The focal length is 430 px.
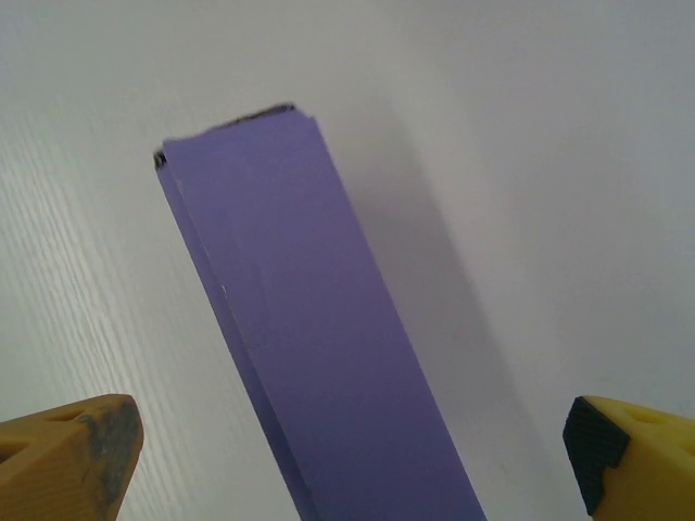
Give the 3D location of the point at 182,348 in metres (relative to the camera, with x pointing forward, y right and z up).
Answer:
(0.208, -0.082, -0.044)

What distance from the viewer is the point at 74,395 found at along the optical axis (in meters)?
0.200

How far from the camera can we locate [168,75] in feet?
0.709

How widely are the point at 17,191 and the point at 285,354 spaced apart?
7.22 inches

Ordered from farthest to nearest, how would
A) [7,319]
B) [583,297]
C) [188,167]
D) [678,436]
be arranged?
[583,297] > [7,319] > [188,167] > [678,436]

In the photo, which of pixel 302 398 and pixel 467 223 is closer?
pixel 302 398

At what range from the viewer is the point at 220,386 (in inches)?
8.23

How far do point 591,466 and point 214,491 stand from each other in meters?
0.181

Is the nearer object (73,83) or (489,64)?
(73,83)

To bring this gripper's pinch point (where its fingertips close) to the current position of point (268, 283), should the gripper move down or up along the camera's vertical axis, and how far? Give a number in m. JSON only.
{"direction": "up", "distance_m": 0.030}

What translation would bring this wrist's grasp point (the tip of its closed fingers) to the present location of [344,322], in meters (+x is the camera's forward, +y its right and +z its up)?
(0.015, -0.002, 0.020)

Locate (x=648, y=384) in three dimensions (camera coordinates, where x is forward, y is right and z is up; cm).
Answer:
(23.8, 17.0, -7.1)

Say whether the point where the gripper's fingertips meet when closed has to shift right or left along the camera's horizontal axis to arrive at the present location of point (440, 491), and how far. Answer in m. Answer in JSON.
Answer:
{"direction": "right", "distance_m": 0.023}

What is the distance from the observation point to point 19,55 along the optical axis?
207 millimetres

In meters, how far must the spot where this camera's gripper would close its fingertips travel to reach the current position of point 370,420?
0.016

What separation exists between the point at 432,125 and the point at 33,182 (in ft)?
0.673

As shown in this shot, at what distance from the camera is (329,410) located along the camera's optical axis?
0.107 metres

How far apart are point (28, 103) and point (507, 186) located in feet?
0.821

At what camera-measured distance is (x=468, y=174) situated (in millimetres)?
233

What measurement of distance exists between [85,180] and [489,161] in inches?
8.29

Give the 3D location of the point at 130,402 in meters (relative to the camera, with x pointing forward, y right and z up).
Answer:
(0.093, -0.048, -0.031)

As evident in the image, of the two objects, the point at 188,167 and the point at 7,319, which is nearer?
the point at 188,167

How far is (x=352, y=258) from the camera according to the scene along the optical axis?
0.110 m

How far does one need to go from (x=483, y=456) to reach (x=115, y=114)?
0.260m

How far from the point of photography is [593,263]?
0.785 ft

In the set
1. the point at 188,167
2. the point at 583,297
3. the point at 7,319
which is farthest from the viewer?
the point at 583,297

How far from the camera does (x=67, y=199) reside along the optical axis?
20.6 cm
